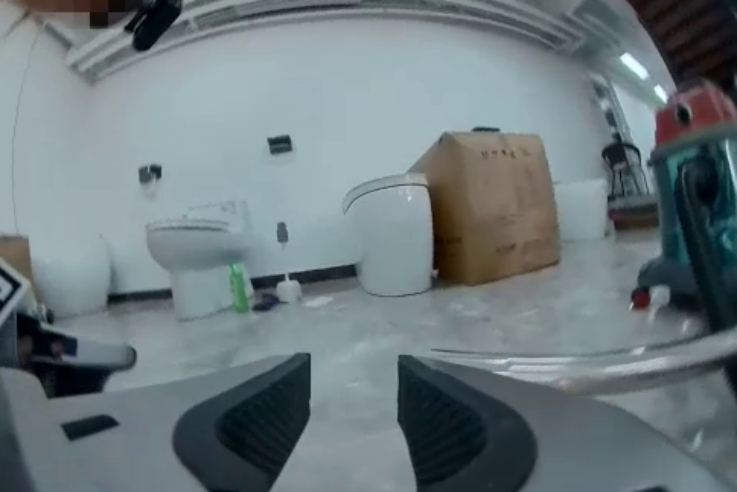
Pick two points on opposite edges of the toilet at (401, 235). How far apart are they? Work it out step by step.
Physical size ≈ 31.3 cm
Endpoints: (358, 241), (432, 231)
Apparent size = √((432 - 358)² + (241 - 231)²) = 75 px
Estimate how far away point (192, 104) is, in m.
1.59
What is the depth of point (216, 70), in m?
1.63
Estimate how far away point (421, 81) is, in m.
1.80
